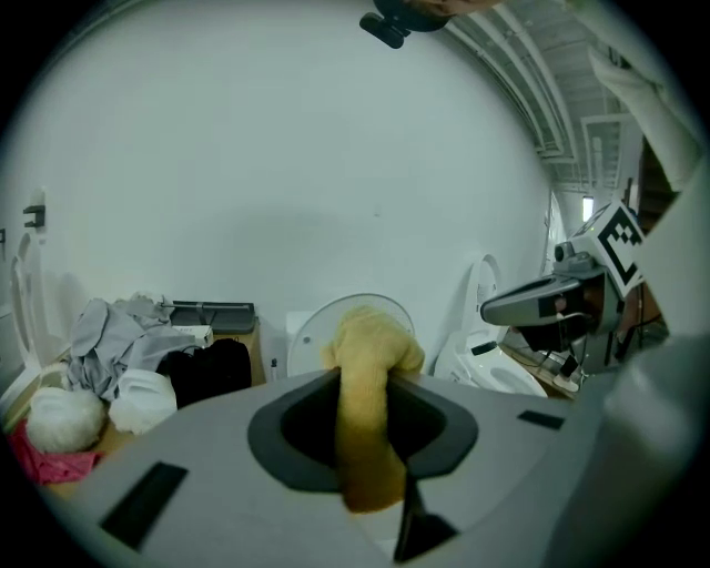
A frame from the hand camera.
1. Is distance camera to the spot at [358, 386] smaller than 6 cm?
no
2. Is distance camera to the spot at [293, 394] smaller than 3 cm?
no
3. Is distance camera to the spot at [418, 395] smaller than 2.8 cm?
no
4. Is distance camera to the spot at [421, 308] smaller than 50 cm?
no
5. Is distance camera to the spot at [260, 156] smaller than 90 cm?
yes
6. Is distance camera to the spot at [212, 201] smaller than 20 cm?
no
